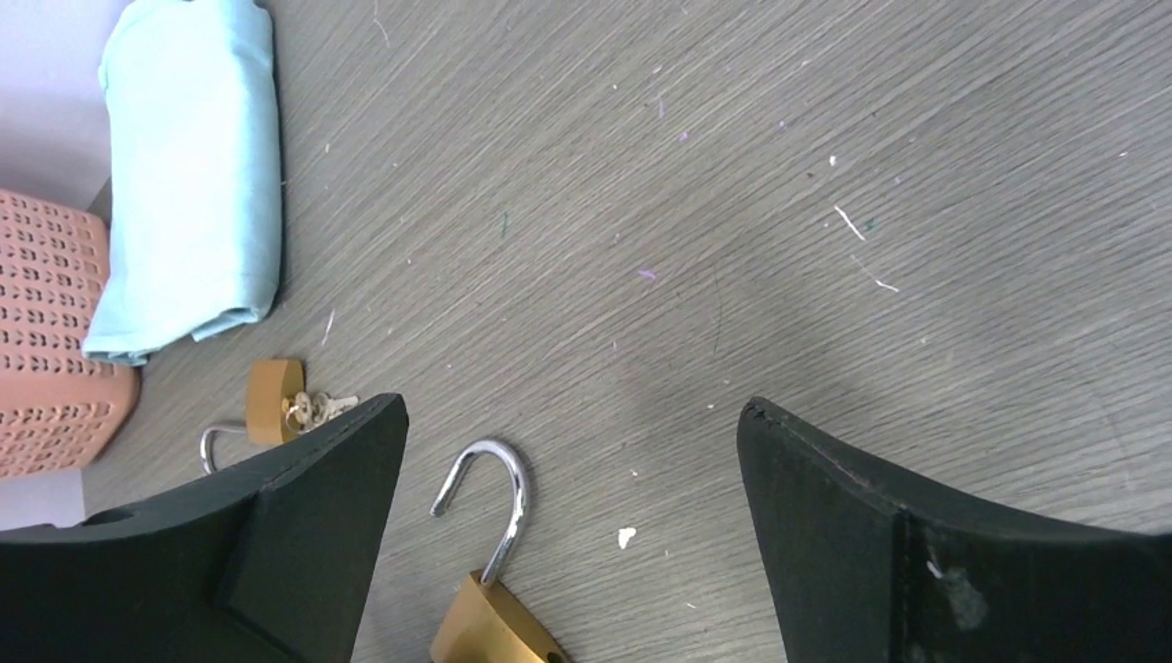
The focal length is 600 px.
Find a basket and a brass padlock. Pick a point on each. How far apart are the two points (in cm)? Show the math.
Basket: at (67, 394), depth ≈ 48.1 cm
Brass padlock: at (489, 631), depth ≈ 27.0 cm
Offset in the image plane ≈ 38.7 cm
Depth offset = 48.1 − 27.0 = 21.1 cm
Straight-line distance = √(offset in the image plane² + depth offset²) = √(38.7² + 21.1²) = 44.1 cm
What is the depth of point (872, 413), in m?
0.205
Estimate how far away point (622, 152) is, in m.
0.270
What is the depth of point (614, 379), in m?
0.263
